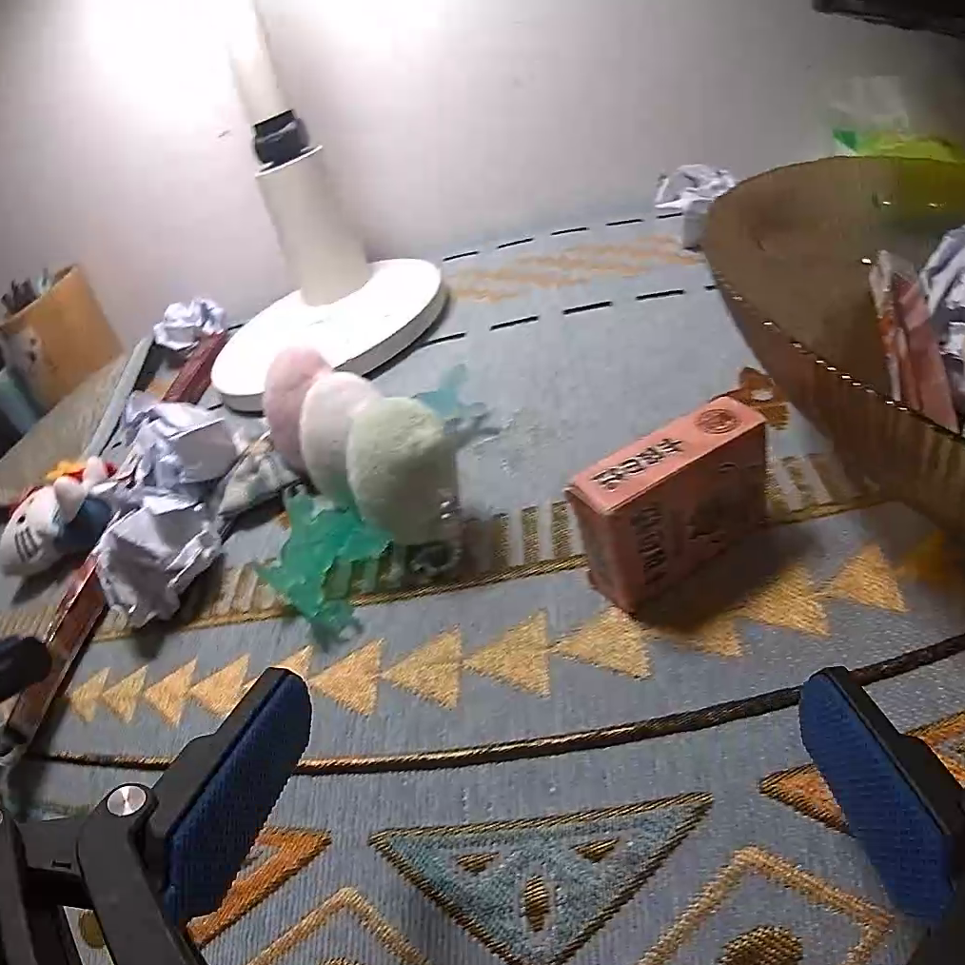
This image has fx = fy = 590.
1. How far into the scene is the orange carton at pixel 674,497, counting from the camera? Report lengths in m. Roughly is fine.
0.15 m or so.
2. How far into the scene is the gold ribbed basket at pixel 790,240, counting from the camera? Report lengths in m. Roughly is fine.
0.23 m or so.
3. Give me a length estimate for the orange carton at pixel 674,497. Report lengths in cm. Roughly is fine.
6 cm.
